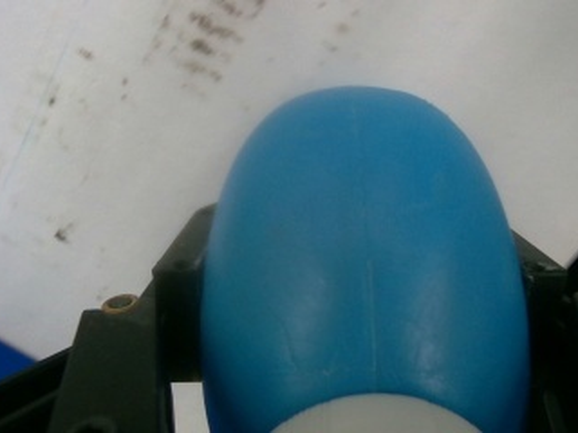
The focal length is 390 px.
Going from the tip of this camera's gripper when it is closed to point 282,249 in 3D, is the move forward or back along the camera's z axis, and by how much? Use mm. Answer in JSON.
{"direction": "back", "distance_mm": 43}

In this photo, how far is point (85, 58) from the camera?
20.7 cm

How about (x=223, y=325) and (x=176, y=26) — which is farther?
(x=176, y=26)

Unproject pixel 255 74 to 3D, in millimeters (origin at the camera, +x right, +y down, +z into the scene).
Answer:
(-17, -74, 205)

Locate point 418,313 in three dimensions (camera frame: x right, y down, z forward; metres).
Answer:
(0.021, 0.016, 0.063)

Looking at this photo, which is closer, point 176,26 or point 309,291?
point 309,291

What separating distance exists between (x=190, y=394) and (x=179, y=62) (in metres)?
0.201

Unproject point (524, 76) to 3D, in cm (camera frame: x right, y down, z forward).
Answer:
(12.2, -7.2, 19.8)

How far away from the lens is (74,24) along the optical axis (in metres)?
0.203

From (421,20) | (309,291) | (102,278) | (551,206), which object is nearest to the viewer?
(309,291)

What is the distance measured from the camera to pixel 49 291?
0.796 feet

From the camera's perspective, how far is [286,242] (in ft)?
0.230

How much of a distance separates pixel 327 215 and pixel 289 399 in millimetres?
31

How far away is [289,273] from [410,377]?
0.025 m

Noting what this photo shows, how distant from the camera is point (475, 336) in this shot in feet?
0.210

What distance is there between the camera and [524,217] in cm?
21.7

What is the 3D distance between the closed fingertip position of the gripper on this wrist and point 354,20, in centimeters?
13.6

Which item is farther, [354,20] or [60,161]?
[60,161]

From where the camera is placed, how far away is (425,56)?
0.650ft

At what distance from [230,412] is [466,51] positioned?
0.202 metres

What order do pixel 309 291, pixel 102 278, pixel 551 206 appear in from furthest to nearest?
pixel 102 278
pixel 551 206
pixel 309 291

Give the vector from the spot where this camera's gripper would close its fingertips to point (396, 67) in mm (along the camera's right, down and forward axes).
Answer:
(42, -84, 87)

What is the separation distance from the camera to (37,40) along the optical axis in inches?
8.13

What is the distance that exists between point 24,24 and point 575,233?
320mm

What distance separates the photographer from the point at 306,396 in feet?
0.198

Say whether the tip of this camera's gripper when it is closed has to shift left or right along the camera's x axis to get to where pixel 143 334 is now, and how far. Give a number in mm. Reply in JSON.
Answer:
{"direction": "left", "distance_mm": 37}

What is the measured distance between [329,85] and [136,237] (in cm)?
13.9
